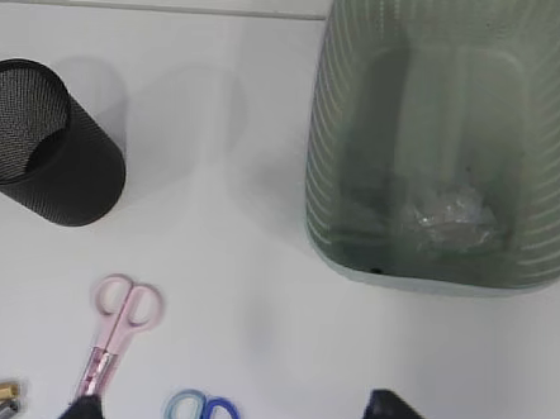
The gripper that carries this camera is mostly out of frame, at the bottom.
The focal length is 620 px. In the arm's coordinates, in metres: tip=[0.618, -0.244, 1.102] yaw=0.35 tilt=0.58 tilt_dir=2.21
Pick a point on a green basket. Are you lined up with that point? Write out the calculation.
Green basket: at (335, 191)
Going straight down, the gripper lands at: (306, 373)
Offset right in the image ~ 0.023 m
Offset up in the image ~ 0.128 m
Image right, in the arm's axes = (cos(yaw), sin(yaw)) = (cos(0.35), sin(0.35)) = (0.939, 0.343)
Image up, in the arm's axes = (-sin(yaw), cos(yaw)) = (-0.343, 0.939)
Move = offset right * image right + offset up * image up = 0.023 * (0.939, 0.343) + 0.128 * (-0.343, 0.939) = (-0.022, 0.128) m
Target = tip + move = (0.618, -0.244) + (-0.022, 0.128) = (0.596, -0.116) m
Length of the move = sqrt((-0.022)**2 + 0.128**2) = 0.130 m
Lined up (within 0.02 m)? 0.130 >= 0.02, so no
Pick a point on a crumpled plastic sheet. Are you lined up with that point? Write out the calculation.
Crumpled plastic sheet: at (449, 215)
Going straight down, the gripper lands at: (306, 373)
Offset right in the image ~ 0.091 m
Offset up in the image ~ 0.097 m
Image right, in the arm's axes = (cos(yaw), sin(yaw)) = (cos(0.35), sin(0.35)) = (0.939, 0.343)
Image up, in the arm's axes = (-sin(yaw), cos(yaw)) = (-0.343, 0.939)
Move = offset right * image right + offset up * image up = 0.091 * (0.939, 0.343) + 0.097 * (-0.343, 0.939) = (0.052, 0.122) m
Target = tip + move = (0.618, -0.244) + (0.052, 0.122) = (0.670, -0.122) m
Length of the move = sqrt(0.052**2 + 0.122**2) = 0.133 m
Lined up (within 0.02 m)? 0.133 >= 0.02, so no
